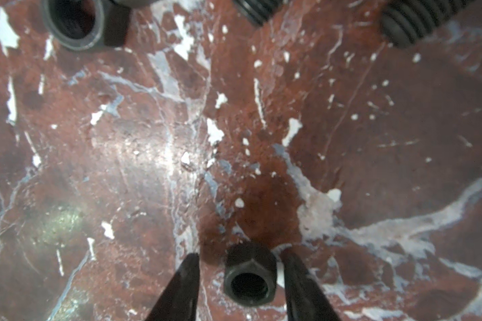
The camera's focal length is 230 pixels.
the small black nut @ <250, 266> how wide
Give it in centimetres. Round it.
2cm
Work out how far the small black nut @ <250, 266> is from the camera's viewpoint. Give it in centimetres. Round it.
9cm
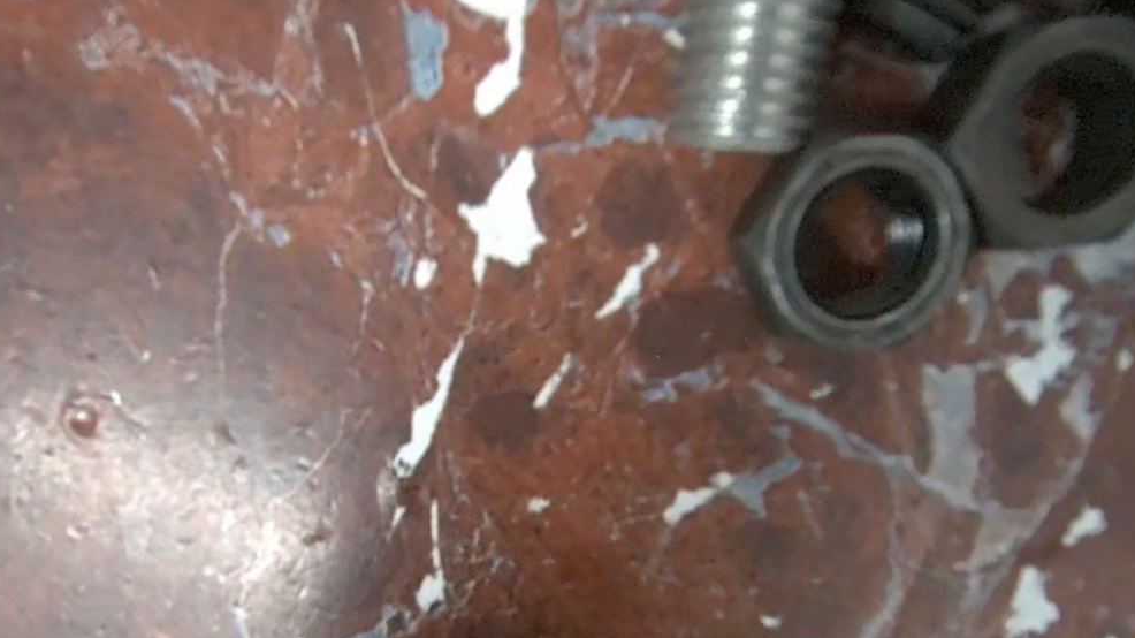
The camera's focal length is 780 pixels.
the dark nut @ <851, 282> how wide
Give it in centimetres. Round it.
2cm
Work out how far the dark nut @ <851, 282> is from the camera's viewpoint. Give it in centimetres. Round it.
9cm
